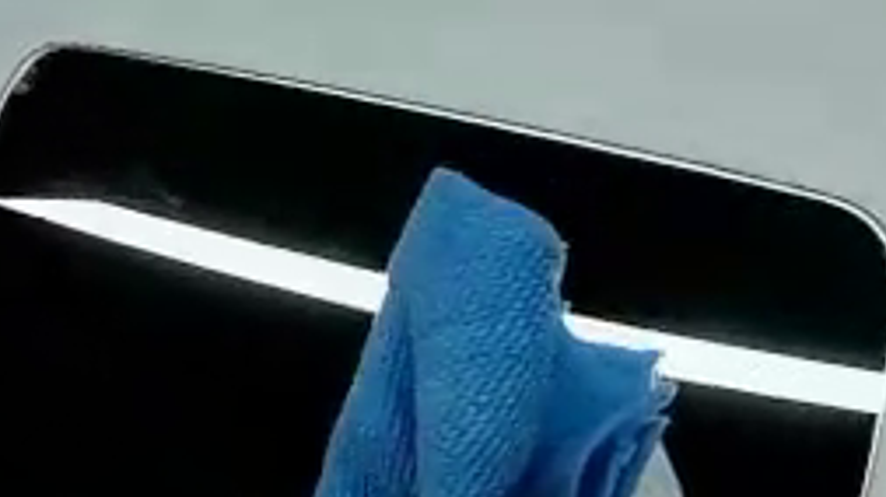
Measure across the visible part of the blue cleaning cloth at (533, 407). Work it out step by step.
True size ≈ 4.8 cm
Edges: (367, 352), (652, 447)
Size in pixels = √((652 − 367)² + (447 − 352)²) = 300 px
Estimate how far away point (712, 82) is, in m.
0.15
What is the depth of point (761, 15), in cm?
15.9
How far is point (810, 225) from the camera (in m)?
0.13
